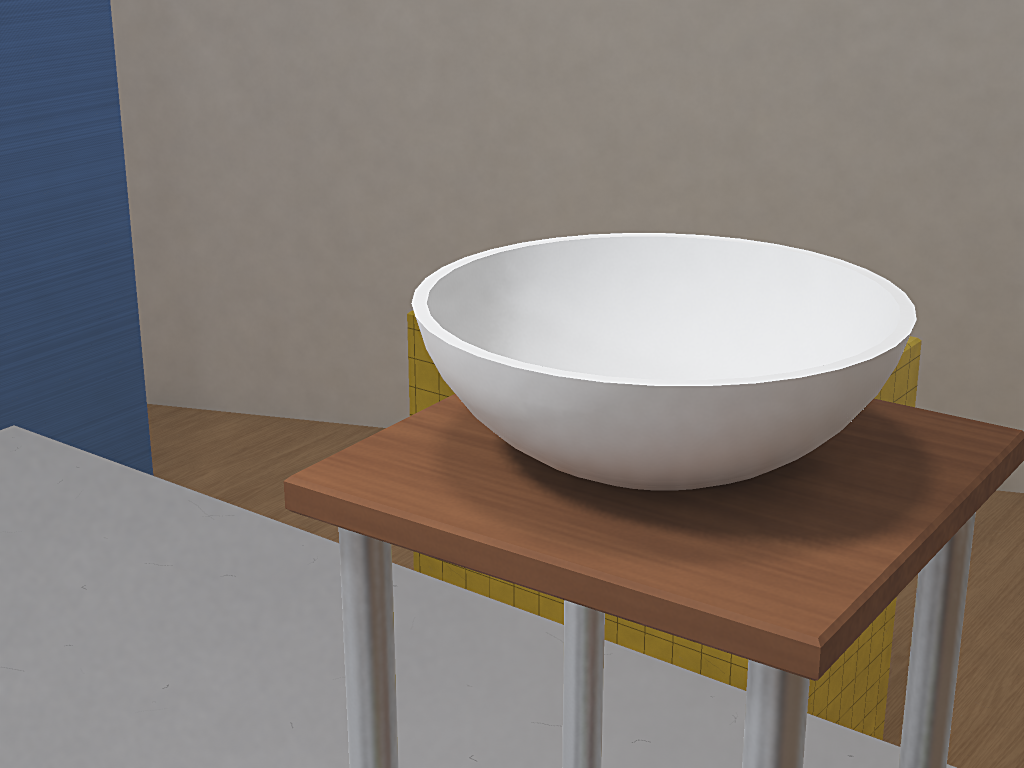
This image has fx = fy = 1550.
How far back from the lens is the surface at [606, 556]? -> about 27.7 cm
What is the direct line distance between the surface at [606, 556] and the bowl at pixel [662, 335]? -> about 8.9 cm
Which one is more distant from the lens: the surface at [45, 156] or the bowl at pixel [662, 335]? -> the surface at [45, 156]
Can you tell how far the surface at [229, 343] is from the camera? -> about 344.9 cm
